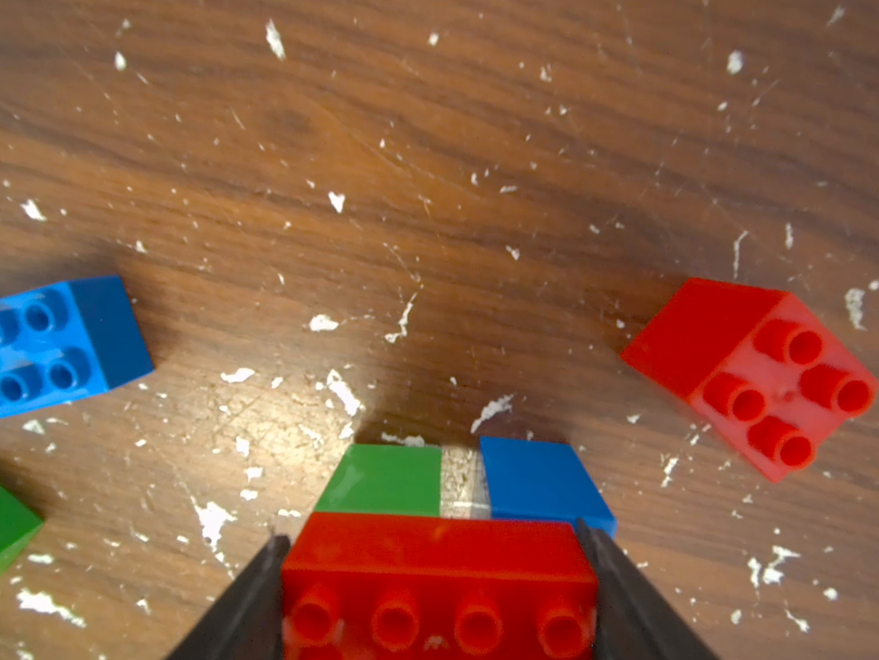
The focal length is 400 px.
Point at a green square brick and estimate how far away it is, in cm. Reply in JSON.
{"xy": [387, 478], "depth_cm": 11.3}
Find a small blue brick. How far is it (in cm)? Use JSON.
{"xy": [30, 351], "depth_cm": 11.6}
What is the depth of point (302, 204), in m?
0.124
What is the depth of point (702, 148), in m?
0.118
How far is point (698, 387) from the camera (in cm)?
9.3
